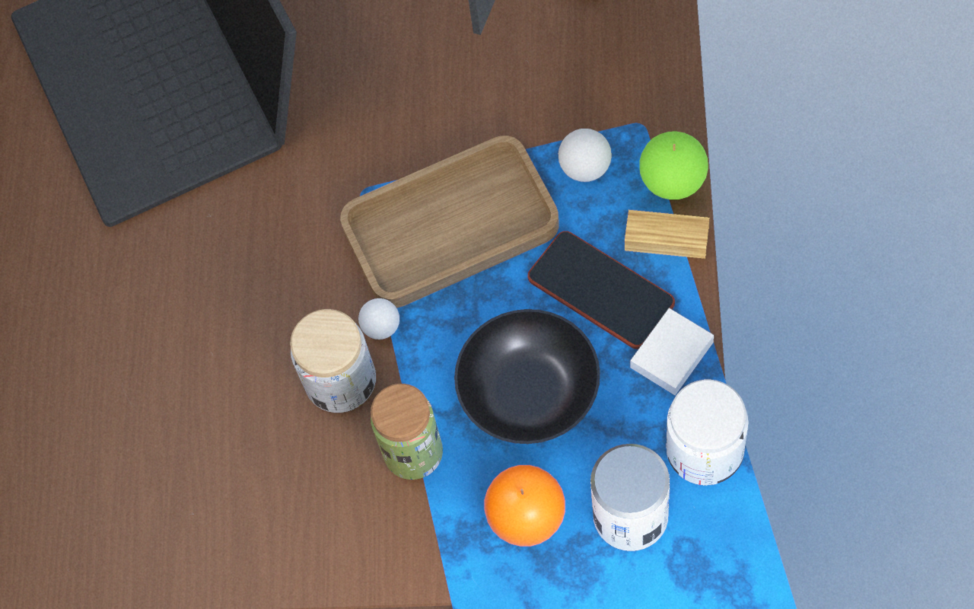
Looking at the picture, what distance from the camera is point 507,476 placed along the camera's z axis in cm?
176.0

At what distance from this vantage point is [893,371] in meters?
2.633

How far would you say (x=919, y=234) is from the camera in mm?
2721

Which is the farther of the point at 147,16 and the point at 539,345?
the point at 147,16

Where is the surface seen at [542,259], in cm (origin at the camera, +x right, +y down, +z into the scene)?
(5.9, -4.8, 191.9)

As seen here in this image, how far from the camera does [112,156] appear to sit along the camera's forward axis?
201.1 cm

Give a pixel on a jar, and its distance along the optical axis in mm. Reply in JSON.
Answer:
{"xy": [406, 431], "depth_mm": 1729}

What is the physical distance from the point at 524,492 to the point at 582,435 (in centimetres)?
12.5

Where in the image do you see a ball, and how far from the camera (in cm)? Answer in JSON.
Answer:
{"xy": [379, 318], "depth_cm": 186.9}

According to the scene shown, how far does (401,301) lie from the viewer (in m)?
1.908

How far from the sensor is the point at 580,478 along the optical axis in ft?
5.980

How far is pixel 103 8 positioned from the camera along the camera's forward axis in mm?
2094

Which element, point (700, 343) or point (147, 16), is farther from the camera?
point (147, 16)

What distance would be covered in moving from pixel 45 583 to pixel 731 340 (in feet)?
3.908

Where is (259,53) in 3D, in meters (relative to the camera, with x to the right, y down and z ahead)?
(-0.244, -0.269, 1.952)

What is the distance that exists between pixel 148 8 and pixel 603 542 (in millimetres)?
820

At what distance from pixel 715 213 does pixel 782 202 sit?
103 mm

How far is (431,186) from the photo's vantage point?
1972 mm

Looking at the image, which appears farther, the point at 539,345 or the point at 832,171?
the point at 832,171
